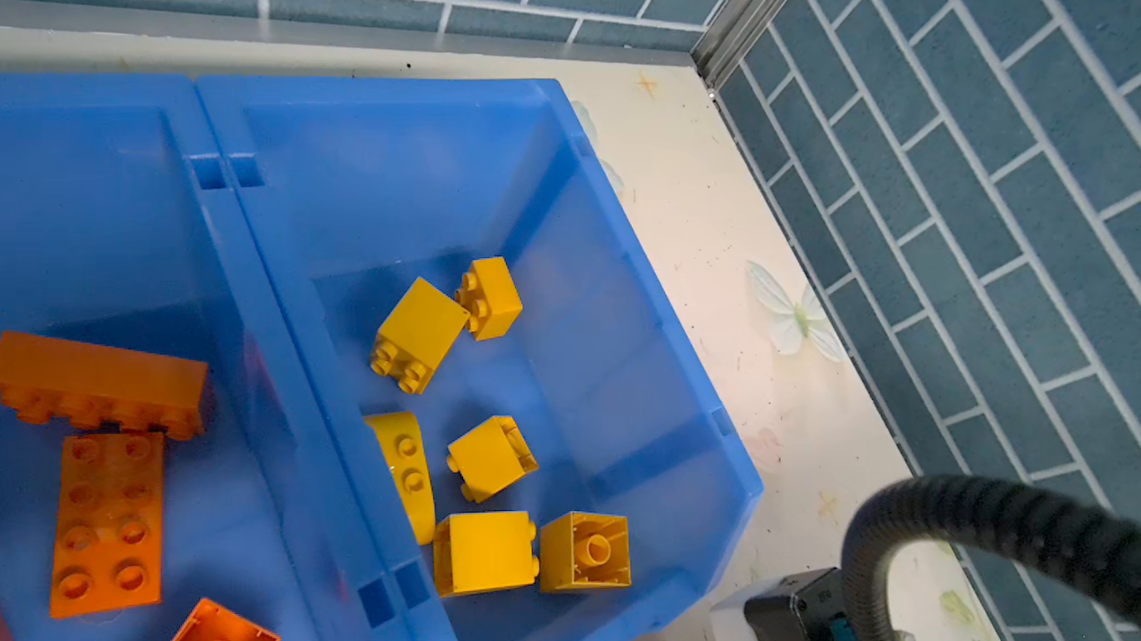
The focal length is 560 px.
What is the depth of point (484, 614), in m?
0.272
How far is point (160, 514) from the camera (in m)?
0.220
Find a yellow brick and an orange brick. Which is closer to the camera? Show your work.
Yellow brick: at (480, 541), depth ≈ 25.5 cm
Orange brick: at (88, 382), depth ≈ 20.9 cm
Compare the depths: 20.9 < 25.5
Closer: orange brick
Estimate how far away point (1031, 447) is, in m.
0.481
